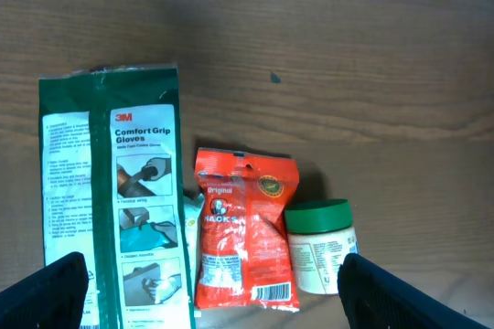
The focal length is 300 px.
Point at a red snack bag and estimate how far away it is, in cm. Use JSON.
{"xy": [248, 182], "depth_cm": 30.2}
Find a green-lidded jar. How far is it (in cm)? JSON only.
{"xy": [319, 219], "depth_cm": 28.2}
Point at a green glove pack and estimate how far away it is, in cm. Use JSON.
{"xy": [113, 217], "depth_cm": 26.5}
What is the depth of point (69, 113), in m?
0.284
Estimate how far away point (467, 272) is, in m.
0.386
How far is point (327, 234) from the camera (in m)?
0.279
